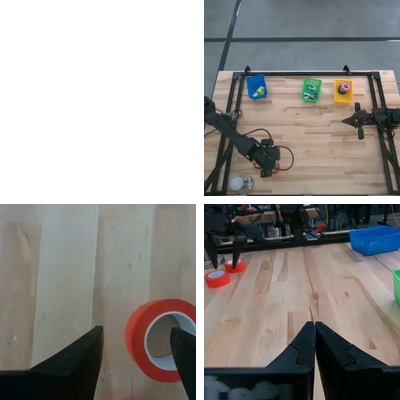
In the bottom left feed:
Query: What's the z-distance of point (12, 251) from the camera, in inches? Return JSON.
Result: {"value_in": 6.3}
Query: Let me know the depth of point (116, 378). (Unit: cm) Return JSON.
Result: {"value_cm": 16.7}
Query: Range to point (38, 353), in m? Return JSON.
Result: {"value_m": 0.162}
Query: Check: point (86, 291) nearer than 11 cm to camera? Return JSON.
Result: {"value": false}
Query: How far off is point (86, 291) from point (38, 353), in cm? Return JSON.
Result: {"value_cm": 6.9}
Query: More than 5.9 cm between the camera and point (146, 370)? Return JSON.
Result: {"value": true}
